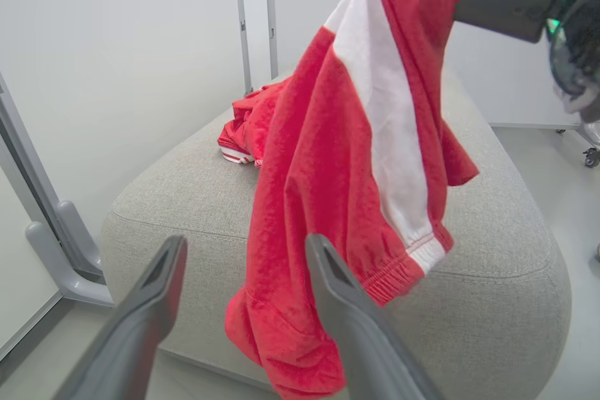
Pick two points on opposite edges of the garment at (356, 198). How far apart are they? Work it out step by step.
Physical size: about 10.4 cm
Endpoints: (260, 176), (441, 218)
Size in the image = sqrt((441 - 260)^2 + (218 - 176)^2) = 186 px
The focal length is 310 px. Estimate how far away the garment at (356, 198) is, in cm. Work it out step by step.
Distance = focal length * physical size / size in the image = 310 * 10.4 / 186 = 17.3 cm
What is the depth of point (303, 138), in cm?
16.7
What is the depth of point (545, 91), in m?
1.136
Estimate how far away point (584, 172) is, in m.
1.019
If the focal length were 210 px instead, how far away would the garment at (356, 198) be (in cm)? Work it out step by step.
Distance = focal length * physical size / size in the image = 210 * 10.4 / 186 = 11.7 cm
